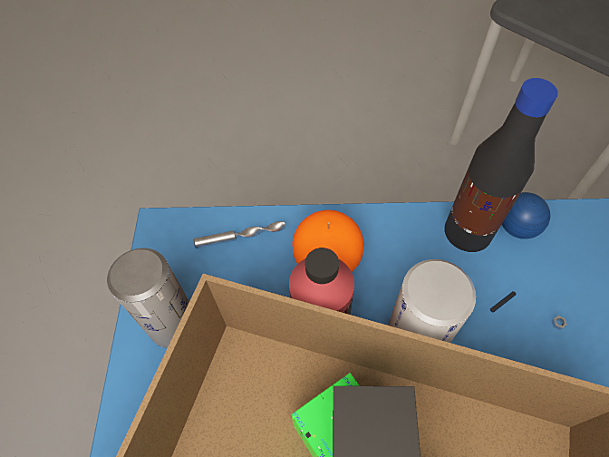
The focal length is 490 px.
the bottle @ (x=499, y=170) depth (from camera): 46.4 cm
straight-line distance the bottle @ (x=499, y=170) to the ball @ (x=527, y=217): 12.1 cm
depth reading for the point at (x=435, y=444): 47.3 cm
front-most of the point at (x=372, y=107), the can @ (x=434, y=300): the can @ (x=434, y=300)
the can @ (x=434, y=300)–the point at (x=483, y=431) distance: 16.1 cm
